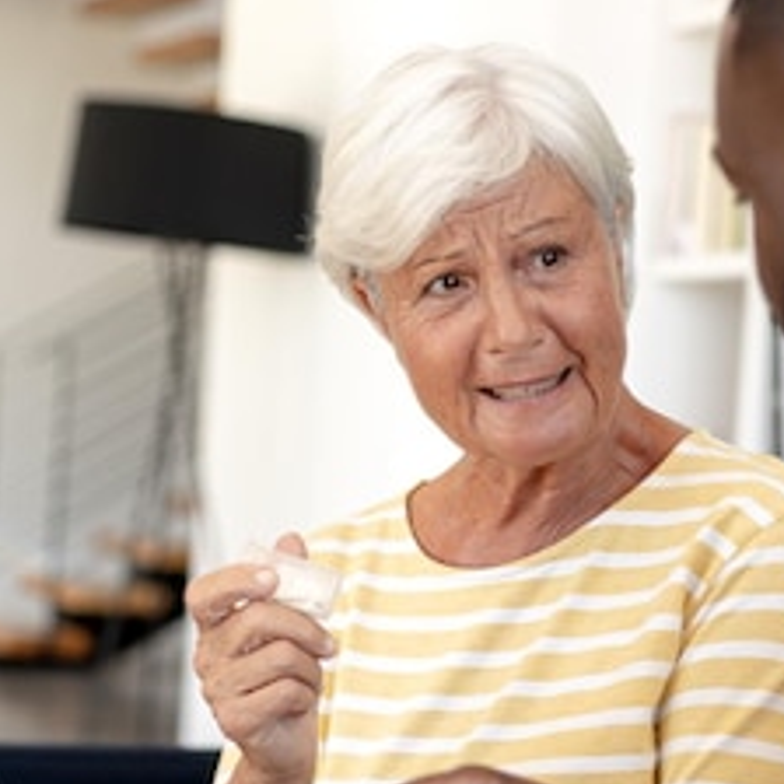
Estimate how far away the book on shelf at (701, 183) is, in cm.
497.3
